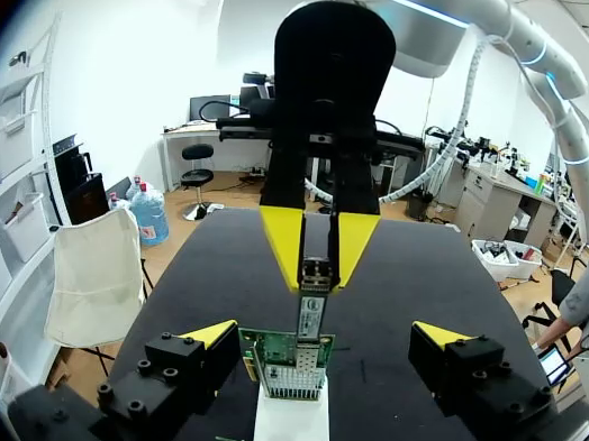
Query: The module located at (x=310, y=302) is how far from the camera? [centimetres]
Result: 12 cm
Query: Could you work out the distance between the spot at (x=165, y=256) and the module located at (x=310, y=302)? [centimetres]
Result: 183 cm
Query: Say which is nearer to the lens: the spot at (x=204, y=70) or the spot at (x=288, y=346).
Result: the spot at (x=288, y=346)
